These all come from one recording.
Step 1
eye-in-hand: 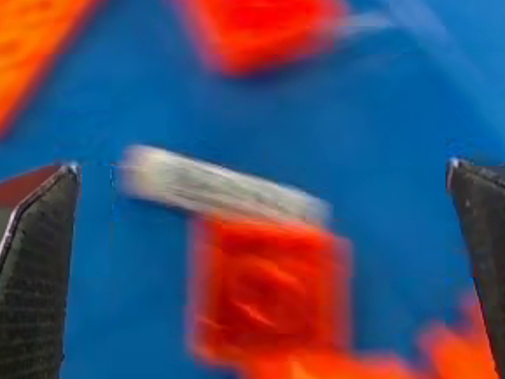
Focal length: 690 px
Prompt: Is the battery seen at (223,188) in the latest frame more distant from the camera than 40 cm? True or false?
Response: False

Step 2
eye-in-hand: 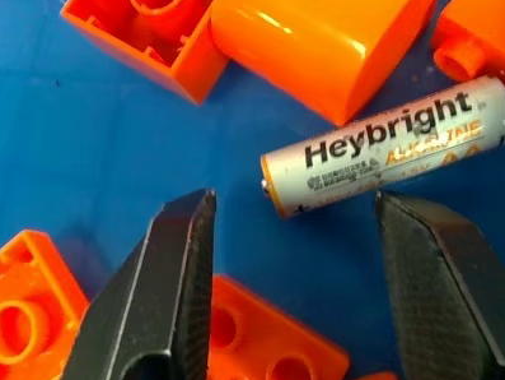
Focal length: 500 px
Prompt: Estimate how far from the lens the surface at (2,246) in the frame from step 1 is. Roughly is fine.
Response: 7 cm

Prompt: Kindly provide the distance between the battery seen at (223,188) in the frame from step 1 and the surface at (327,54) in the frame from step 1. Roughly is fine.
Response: 5 cm

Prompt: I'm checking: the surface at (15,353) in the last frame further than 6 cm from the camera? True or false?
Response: True

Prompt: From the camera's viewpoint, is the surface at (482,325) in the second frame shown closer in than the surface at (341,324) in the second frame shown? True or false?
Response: True

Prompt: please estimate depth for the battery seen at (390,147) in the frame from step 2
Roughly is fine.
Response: 10 cm

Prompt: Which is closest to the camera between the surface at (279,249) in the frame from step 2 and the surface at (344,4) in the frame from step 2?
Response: The surface at (344,4) in the frame from step 2

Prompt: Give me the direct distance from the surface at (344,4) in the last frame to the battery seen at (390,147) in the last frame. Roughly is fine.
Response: 3 cm

